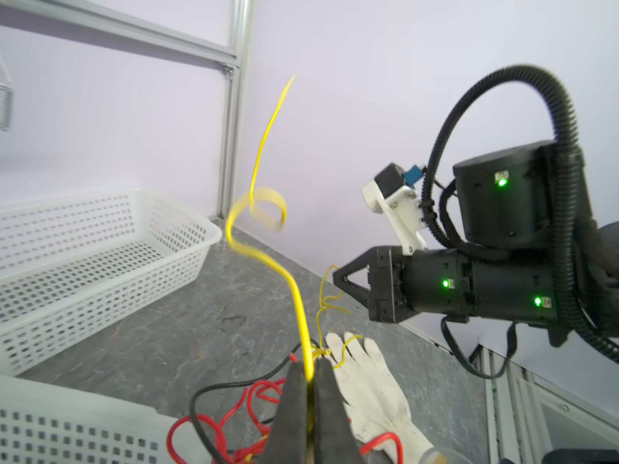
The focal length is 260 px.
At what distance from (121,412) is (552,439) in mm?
590

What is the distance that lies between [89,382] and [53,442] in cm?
12.7

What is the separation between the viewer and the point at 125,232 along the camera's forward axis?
0.55 metres

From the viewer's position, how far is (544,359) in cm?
51.2

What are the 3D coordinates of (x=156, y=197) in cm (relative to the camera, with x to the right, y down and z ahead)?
(-33.2, -7.0, 55.7)

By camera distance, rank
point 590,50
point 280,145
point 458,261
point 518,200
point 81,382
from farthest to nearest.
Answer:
1. point 280,145
2. point 590,50
3. point 81,382
4. point 458,261
5. point 518,200

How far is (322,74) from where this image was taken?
557 mm

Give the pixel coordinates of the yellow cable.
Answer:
[299,313]

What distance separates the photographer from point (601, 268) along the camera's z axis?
0.535 ft

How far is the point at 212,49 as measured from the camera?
553 mm

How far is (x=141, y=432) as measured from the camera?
0.698 ft

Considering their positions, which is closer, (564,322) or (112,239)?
(564,322)

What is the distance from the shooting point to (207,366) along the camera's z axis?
377 mm

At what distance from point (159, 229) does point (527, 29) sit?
2.401 feet

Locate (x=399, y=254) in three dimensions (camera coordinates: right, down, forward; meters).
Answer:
(0.083, 0.020, 0.245)

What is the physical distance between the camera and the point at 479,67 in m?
0.43

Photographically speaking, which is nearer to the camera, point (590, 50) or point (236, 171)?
point (590, 50)

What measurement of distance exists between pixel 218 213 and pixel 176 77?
0.36m
